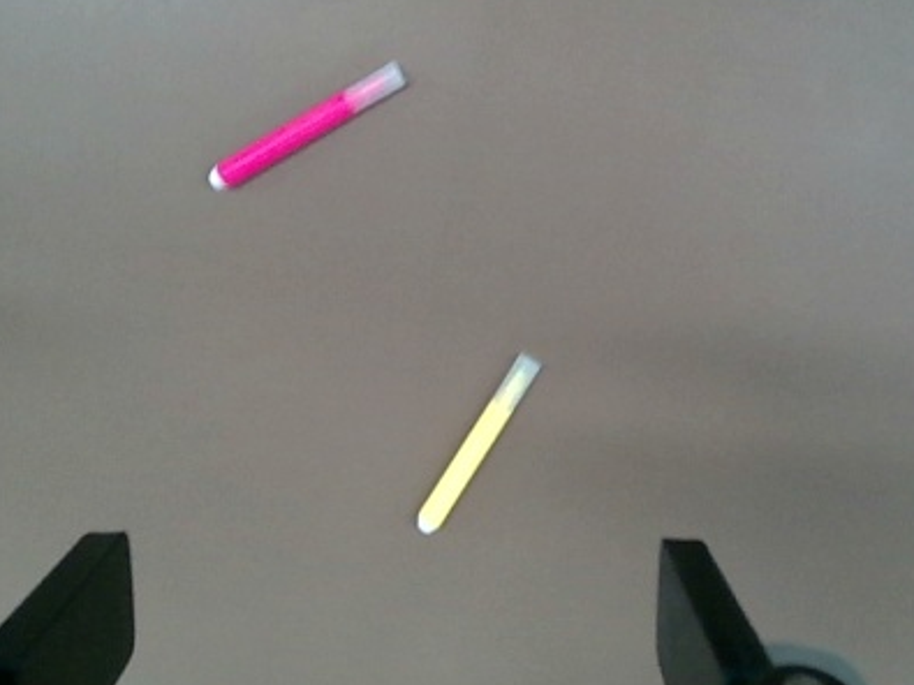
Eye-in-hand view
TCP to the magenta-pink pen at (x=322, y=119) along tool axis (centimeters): 39.4
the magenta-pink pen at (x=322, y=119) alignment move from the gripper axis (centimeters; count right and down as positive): [-7.1, -8.4]
